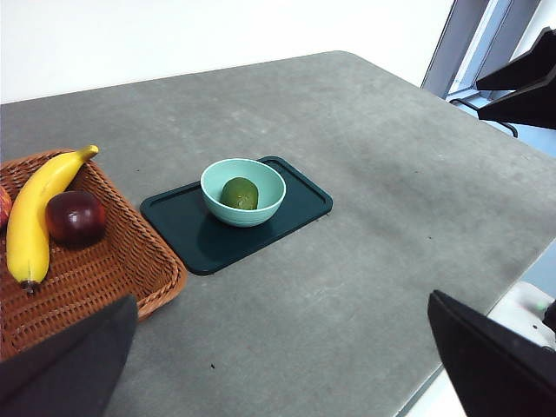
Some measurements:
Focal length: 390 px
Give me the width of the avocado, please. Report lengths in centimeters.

5.2

